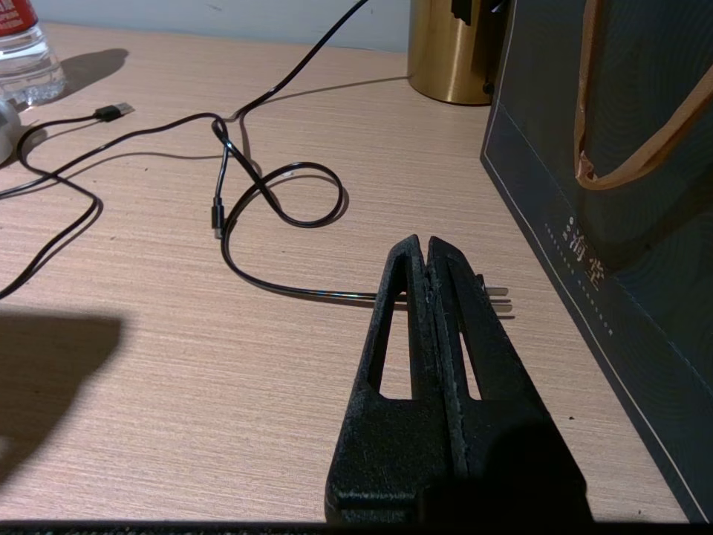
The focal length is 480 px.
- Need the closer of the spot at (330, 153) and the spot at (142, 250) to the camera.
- the spot at (142, 250)
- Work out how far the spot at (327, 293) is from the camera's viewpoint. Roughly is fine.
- ~30 cm
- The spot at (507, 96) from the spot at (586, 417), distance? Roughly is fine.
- ~22 cm
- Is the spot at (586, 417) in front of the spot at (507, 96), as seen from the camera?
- yep
